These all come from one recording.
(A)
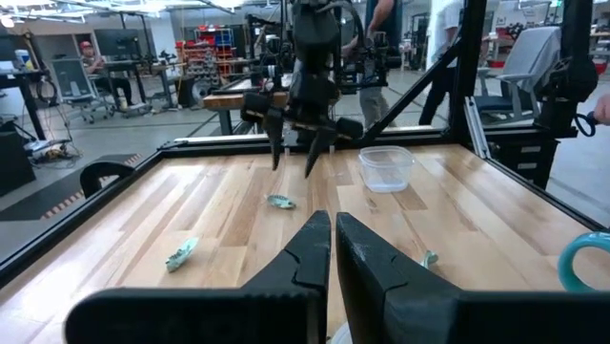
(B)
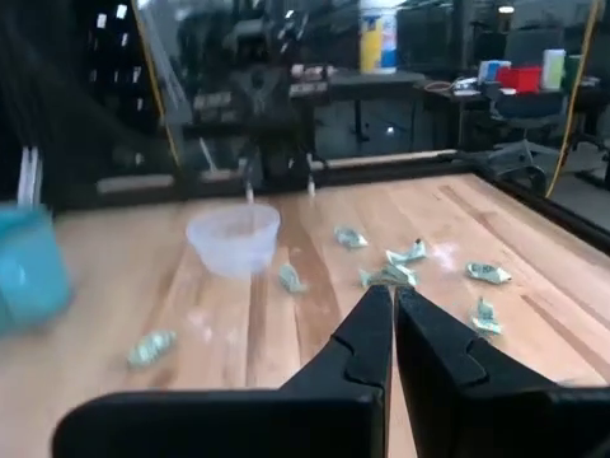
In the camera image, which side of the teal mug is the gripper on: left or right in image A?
left
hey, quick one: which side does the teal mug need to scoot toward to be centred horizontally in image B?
right
